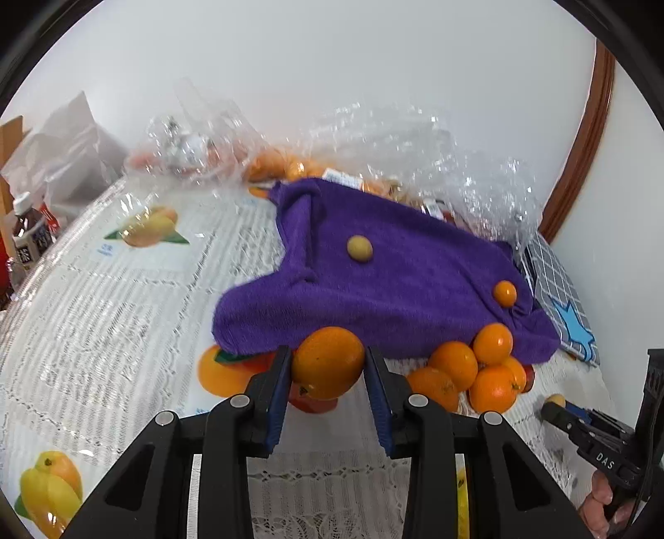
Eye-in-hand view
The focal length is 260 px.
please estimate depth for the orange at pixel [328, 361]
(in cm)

10.3

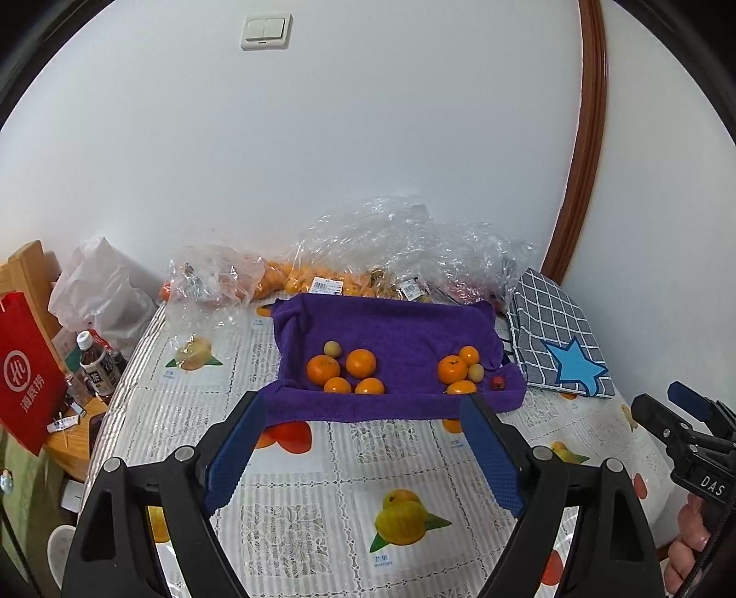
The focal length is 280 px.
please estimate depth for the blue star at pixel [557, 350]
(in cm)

45.6

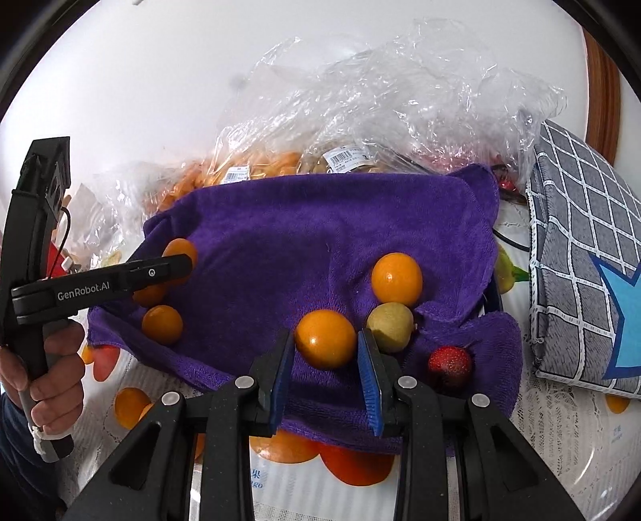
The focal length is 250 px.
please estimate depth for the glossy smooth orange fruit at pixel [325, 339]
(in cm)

10.9

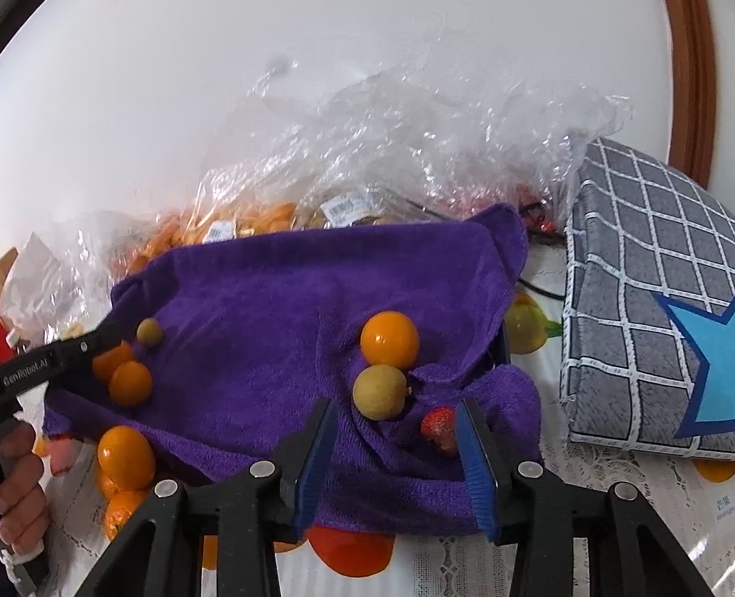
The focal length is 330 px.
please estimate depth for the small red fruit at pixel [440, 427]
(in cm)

13.4

